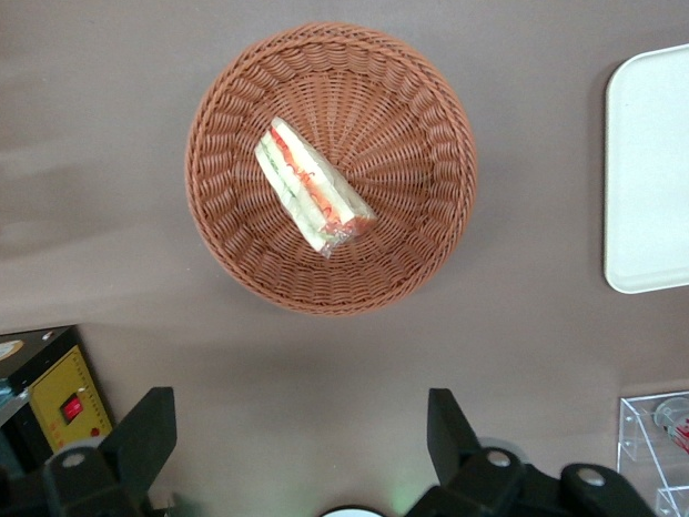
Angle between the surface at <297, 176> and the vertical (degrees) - 45°
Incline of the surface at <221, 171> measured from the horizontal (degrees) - 60°
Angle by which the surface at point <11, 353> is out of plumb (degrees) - 0°
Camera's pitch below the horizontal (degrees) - 70°
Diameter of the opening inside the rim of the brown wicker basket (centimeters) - 27cm
